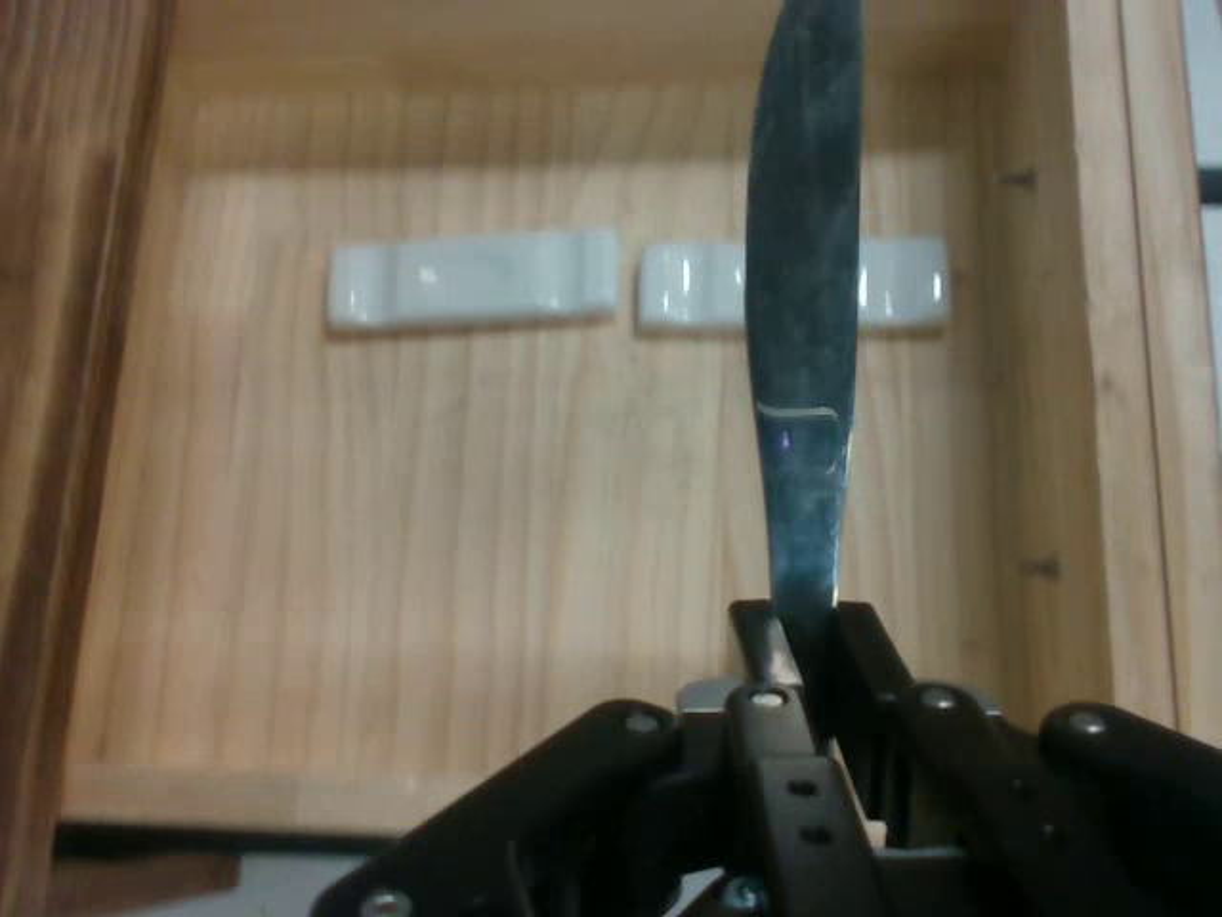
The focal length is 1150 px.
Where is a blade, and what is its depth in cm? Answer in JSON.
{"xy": [806, 344], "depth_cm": 16.7}
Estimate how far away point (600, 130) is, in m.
0.467
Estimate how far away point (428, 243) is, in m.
0.452
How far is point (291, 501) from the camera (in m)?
0.441
